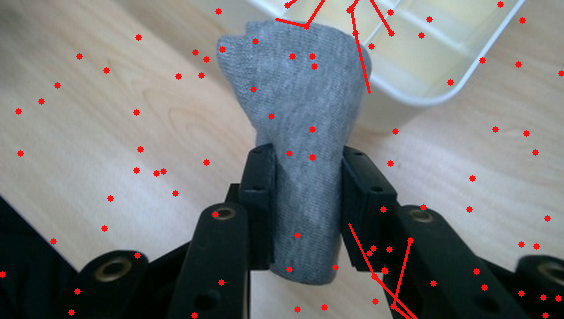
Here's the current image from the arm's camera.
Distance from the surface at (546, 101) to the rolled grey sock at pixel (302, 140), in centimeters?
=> 24.2
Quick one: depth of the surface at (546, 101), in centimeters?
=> 22.3
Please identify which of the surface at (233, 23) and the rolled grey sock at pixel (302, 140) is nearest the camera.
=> rolled grey sock at pixel (302, 140)
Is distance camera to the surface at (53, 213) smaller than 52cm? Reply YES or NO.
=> YES
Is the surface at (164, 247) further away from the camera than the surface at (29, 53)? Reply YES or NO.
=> NO
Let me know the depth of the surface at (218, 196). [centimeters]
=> 22.3
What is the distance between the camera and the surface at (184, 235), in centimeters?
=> 21.9
